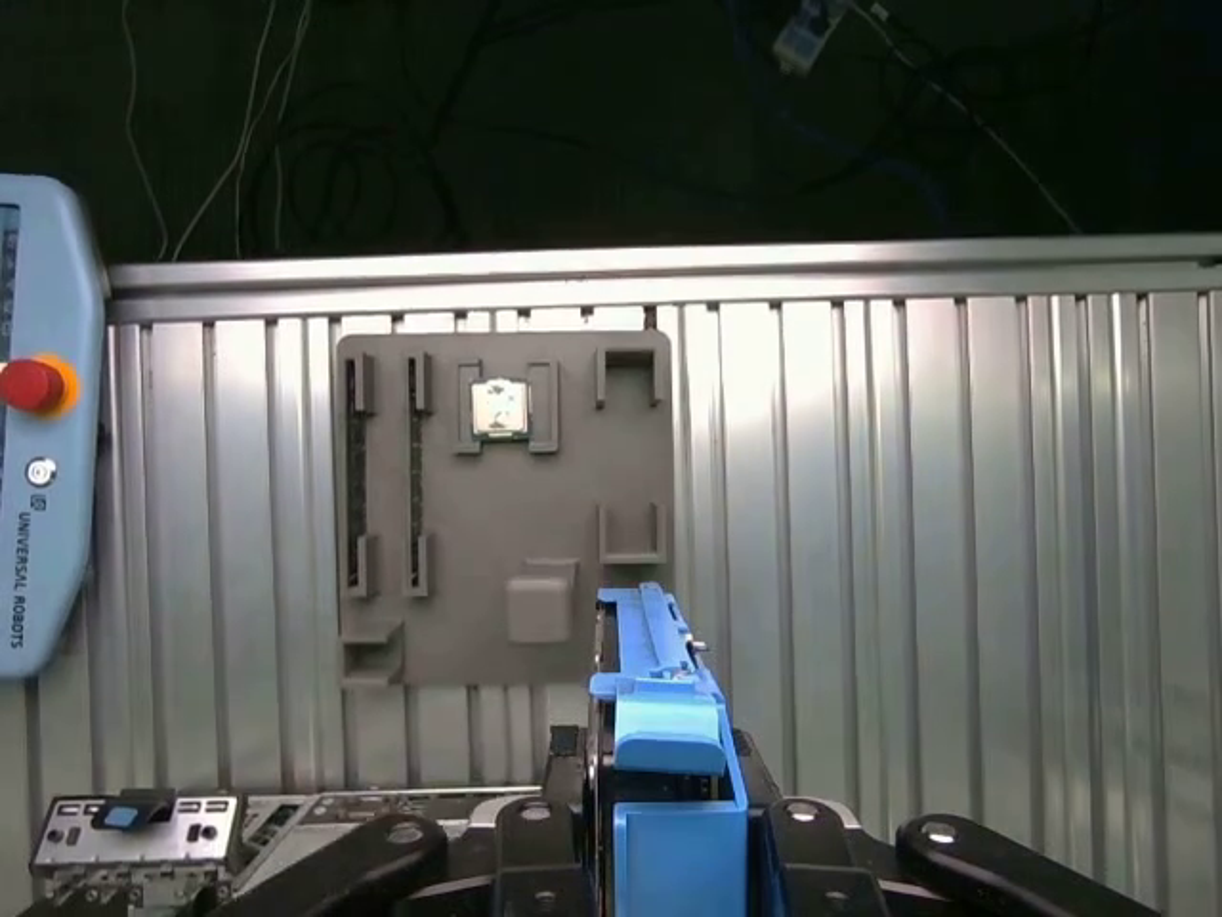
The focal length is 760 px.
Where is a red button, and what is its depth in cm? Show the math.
Location: (31, 383)
Edges: (32, 360), (32, 411)
Size in the image = 411 - 360 = 51 px
Actual size ≈ 2.9 cm
Distance from the camera = focal length · actual size / size in the image = 760 · 2.9 / 51 = 43.2 cm
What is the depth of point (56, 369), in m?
0.432
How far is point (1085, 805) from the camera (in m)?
0.482
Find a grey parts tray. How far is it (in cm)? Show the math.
Location: (506, 459)
Edges: (502, 335), (507, 683)
Size in the image = √((507 - 502)² + (683 - 335)²) = 348 px
Actual size ≈ 21.6 cm
Distance from the camera = focal length · actual size / size in the image = 760 · 21.6 / 348 = 47.2 cm
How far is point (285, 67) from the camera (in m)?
1.310
